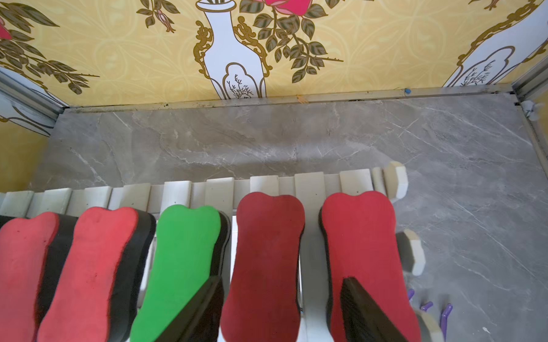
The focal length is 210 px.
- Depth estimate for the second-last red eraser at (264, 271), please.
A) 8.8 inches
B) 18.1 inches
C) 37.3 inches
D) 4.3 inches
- D
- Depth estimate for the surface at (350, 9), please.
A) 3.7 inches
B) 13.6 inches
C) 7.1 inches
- B
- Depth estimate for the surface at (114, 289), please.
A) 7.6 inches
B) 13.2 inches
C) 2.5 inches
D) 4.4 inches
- D
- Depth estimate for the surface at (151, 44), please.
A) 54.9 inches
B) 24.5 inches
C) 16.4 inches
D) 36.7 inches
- C
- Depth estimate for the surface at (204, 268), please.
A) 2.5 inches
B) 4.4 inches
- B
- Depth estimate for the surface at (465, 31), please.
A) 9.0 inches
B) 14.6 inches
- B
